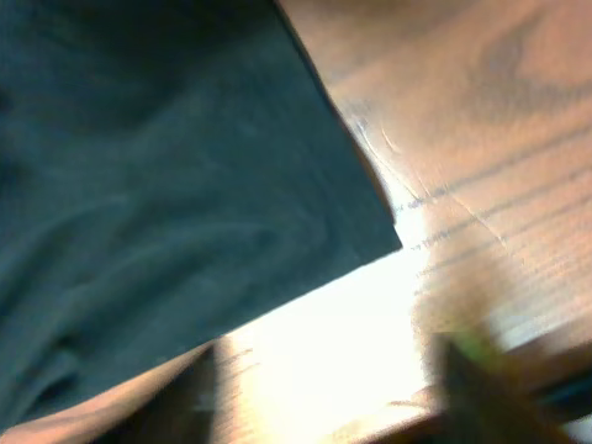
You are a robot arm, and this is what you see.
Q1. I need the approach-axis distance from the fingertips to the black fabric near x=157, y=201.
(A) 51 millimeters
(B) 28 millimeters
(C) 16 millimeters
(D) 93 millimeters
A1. D

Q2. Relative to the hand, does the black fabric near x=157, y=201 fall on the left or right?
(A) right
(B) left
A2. B

